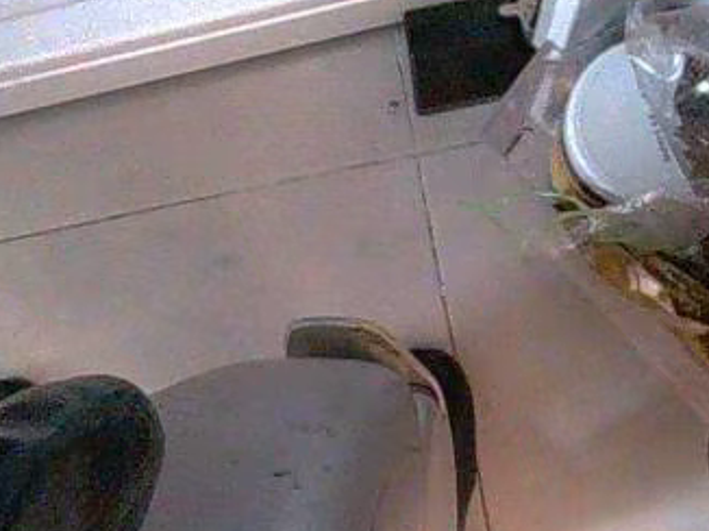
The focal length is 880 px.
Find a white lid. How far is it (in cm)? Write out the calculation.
Location: (618, 157)
Edges: (581, 74), (639, 196)
Size in the image = sqrt((639 - 581)^2 + (196 - 74)^2) = 135 px
Physical size: about 6.4 cm
Depth = focal length * physical size / size in the image = 880 * 6.4 / 135 = 41.7 cm
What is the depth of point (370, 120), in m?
0.589
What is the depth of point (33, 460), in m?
0.074
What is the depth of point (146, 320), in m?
0.621
